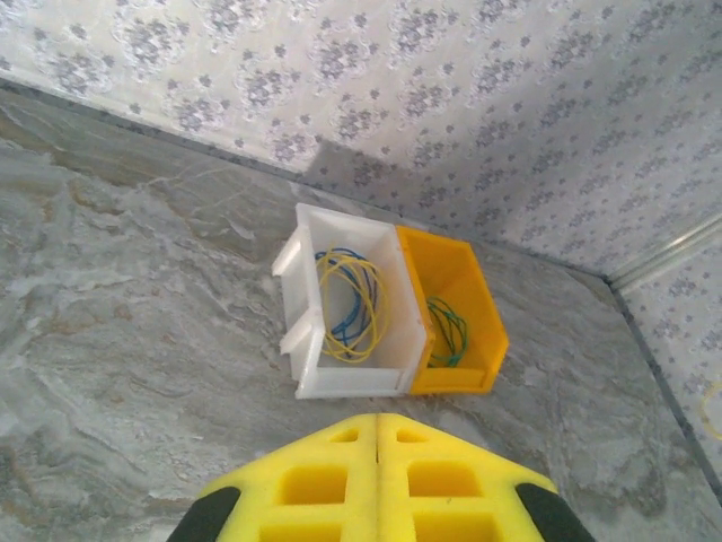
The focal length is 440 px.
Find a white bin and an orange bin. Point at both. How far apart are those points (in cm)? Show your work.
White bin: at (385, 375), depth ≈ 42.6 cm
Orange bin: at (445, 271), depth ≈ 57.8 cm
Offset in the image plane ≈ 13.1 cm
Depth offset = 57.8 − 42.6 = 15.2 cm
Straight-line distance = √(offset in the image plane² + depth offset²) = √(13.1² + 15.2²) = 20.1 cm
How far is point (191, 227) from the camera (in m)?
0.45
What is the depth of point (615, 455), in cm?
61.8
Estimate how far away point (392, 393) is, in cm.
43.5
